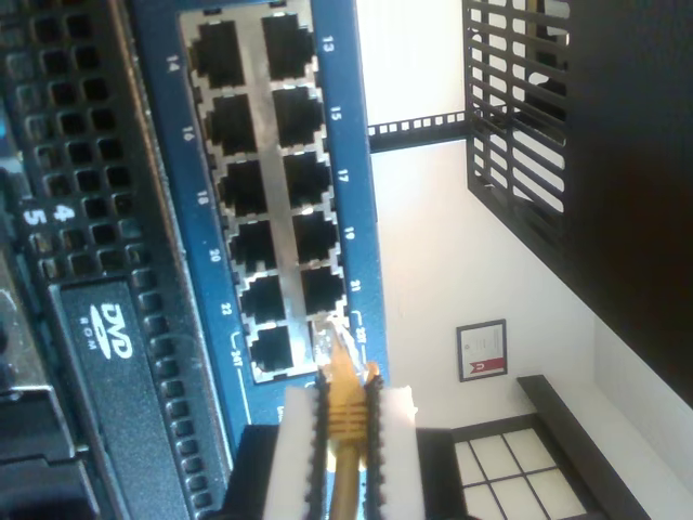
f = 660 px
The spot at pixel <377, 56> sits 2.87 m from the camera.
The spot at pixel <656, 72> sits 0.29 m from the camera.
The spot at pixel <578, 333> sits 4.36 m from the camera.
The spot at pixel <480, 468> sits 4.08 m from the camera.
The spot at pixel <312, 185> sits 0.15 m from the camera.
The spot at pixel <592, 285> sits 0.39 m from the camera.
